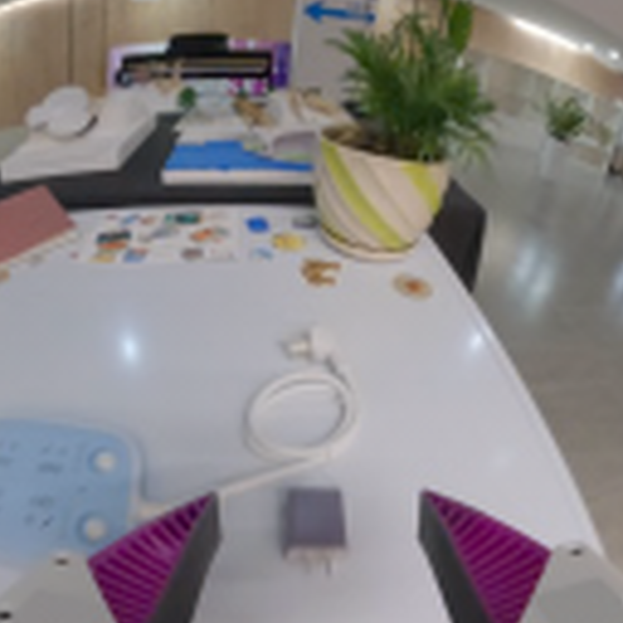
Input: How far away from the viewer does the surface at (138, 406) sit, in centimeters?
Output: About 33.1 centimeters.
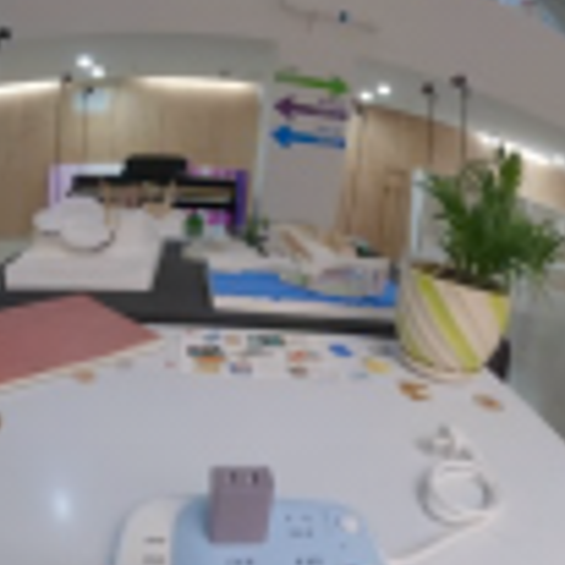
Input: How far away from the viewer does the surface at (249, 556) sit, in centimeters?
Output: About 26.2 centimeters.
